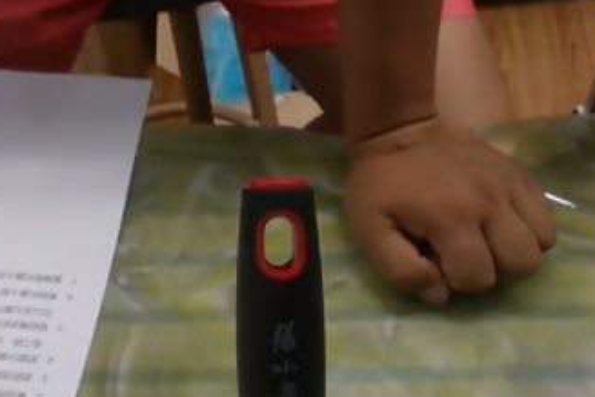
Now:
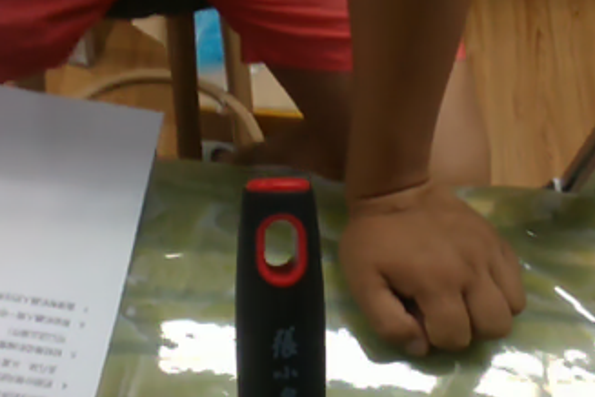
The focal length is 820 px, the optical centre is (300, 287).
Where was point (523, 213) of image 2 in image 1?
[547, 148]
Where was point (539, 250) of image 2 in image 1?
[570, 186]
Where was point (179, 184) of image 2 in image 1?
[170, 149]
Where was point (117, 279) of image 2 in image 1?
[106, 249]
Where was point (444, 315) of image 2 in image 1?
[462, 251]
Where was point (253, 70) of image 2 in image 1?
[279, 97]
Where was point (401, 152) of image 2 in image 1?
[400, 82]
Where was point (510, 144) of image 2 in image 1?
hidden
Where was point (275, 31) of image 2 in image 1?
[274, 8]
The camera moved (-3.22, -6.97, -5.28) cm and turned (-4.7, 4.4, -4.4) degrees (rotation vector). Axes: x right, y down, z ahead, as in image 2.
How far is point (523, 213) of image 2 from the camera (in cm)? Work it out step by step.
Match in image 1: (547, 148)
Lens distortion: small
With the camera's turn undone = (547, 148) rotated by (4.7, -4.4, 4.4) degrees = (496, 98)
Shift in y = 98 - 213 = -115 px
Pixels from centre = 98 - 287 = -189 px
Depth = (focal length * move down - pixels from centre * move ahead) / shift = (820 * (-6.97) - (-189) * (-5.28)) / (-115) = (-5715.4 - 997.92) / (-115) = -6713.32 / (-115) = 58.4 cm
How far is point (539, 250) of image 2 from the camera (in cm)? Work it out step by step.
Match in image 1: (570, 186)
Lens distortion: small
With the camera's turn undone = (570, 186) rotated by (4.7, -4.4, 4.4) degrees = (514, 139)
Shift in y = 139 - 250 = -111 px
Pixels from centre = 139 - 287 = -148 px
Depth = (focal length * move down - pixels from centre * move ahead) / shift = (820 * (-6.97) - (-148) * (-5.28)) / (-111) = (-5715.4 - 781.44) / (-111) = -6496.84 / (-111) = 58.5 cm
